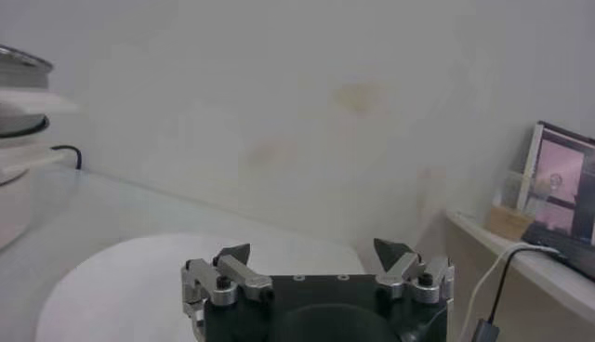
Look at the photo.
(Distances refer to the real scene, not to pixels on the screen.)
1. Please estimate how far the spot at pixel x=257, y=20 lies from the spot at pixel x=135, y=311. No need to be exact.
52 cm
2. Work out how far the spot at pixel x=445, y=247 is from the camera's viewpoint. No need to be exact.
73 cm
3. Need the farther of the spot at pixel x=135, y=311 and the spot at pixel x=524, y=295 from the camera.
the spot at pixel x=524, y=295
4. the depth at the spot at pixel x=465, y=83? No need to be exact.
64 cm
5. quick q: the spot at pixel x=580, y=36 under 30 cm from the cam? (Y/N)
N
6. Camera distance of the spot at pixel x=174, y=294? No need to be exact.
38 cm
